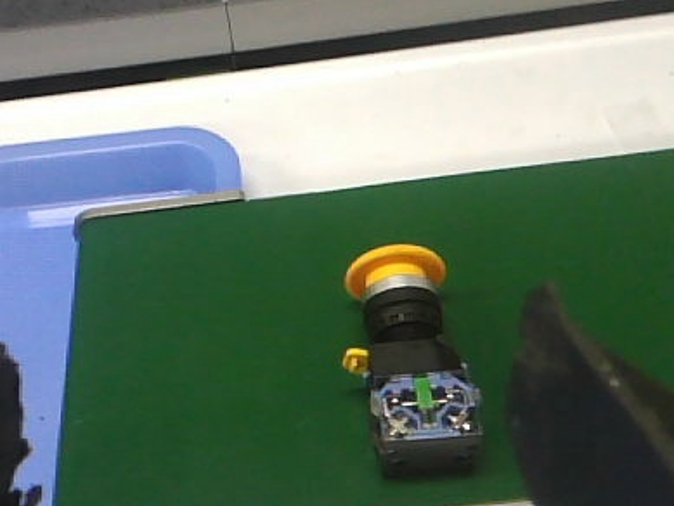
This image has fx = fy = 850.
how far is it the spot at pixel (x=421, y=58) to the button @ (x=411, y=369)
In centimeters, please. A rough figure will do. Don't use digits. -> thirty centimetres
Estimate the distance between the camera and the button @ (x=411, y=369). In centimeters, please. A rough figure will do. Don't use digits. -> thirty-one centimetres
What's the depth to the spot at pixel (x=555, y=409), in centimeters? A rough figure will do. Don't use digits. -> ten centimetres
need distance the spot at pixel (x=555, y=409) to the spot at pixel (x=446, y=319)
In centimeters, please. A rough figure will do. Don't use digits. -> twenty-five centimetres
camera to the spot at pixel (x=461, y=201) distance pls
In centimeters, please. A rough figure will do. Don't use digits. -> thirty-nine centimetres
